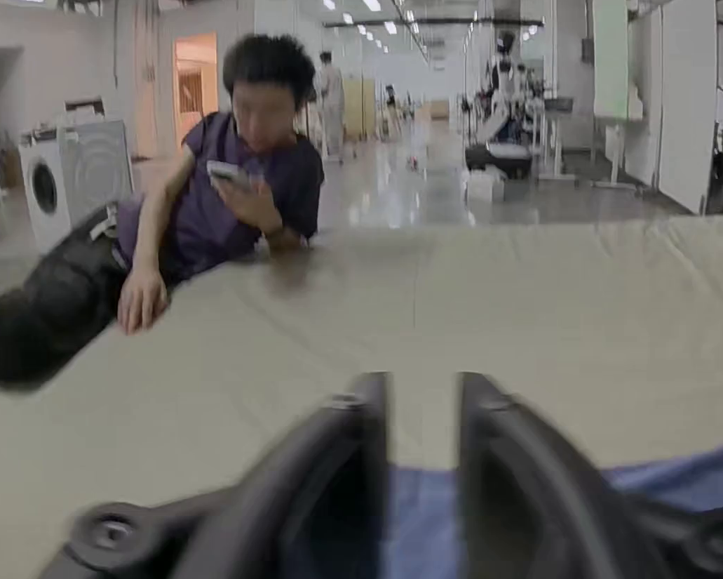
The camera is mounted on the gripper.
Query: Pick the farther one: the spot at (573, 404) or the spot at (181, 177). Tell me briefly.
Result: The spot at (181, 177) is further.
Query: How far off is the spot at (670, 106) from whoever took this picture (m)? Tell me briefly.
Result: Looks like 2.543 metres.
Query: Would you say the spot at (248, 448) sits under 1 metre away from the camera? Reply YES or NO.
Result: YES
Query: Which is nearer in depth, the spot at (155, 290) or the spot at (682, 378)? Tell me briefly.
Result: It looks like the spot at (682, 378) is nearer.
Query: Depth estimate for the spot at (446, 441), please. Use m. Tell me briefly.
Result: I'd say 0.449 metres.
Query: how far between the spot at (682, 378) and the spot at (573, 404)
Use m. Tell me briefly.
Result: Roughly 0.190 metres.
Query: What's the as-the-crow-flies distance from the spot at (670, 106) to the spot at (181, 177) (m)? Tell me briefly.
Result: approx 3.805 metres
